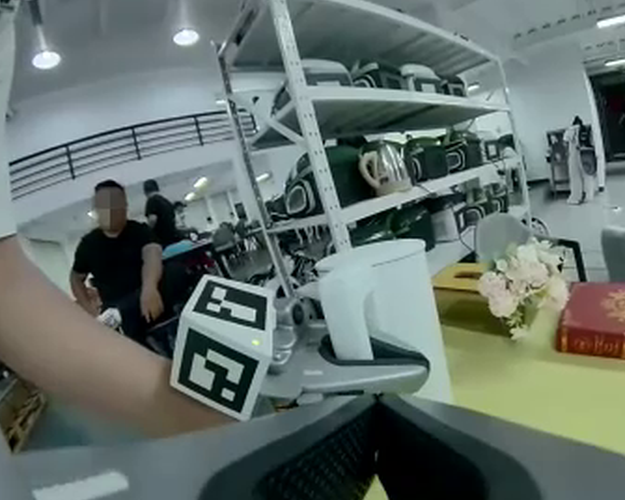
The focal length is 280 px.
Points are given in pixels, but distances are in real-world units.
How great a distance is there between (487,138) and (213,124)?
21.991 feet

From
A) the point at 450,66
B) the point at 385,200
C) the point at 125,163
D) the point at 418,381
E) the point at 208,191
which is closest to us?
the point at 418,381

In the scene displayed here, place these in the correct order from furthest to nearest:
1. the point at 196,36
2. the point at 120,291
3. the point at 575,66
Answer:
1. the point at 196,36
2. the point at 575,66
3. the point at 120,291

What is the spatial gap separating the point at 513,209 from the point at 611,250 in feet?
2.85

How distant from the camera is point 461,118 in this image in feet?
6.17

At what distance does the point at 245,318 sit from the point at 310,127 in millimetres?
811

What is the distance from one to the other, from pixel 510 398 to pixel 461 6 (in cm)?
354.3

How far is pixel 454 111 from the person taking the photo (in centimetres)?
154.1

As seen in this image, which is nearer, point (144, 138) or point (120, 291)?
point (120, 291)

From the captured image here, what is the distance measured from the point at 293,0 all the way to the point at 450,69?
5.450 feet

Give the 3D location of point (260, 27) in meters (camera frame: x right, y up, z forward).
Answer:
(-0.259, 0.920, 1.035)

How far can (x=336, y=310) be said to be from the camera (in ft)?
0.77

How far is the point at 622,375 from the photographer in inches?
8.74

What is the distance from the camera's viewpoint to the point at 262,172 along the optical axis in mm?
7147

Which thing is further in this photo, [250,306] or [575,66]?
[575,66]

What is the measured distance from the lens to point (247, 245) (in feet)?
22.62

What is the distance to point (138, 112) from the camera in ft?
19.42

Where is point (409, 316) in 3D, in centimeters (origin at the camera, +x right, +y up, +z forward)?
(9.4, -6.6, 26.3)

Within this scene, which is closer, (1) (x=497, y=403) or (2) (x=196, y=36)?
(1) (x=497, y=403)

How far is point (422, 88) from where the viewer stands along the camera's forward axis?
1.42 m

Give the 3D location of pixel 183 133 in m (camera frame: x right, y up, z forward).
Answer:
(-3.128, 2.727, 6.493)

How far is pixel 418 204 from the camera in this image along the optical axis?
1514 millimetres

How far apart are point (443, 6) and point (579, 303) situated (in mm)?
3226
